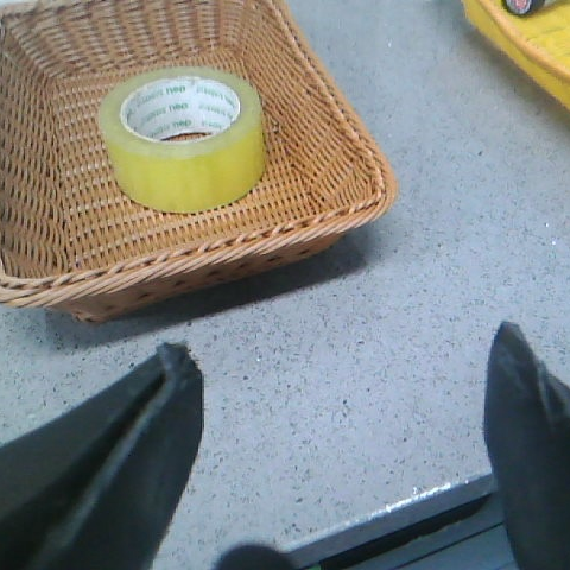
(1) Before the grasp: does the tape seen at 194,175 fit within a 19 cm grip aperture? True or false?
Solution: True.
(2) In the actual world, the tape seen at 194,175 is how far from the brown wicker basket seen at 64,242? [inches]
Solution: Approximately 3.8 in.
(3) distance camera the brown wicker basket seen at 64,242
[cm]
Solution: Approximately 39.0 cm.
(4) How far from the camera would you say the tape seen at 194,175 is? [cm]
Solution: Approximately 38.6 cm.
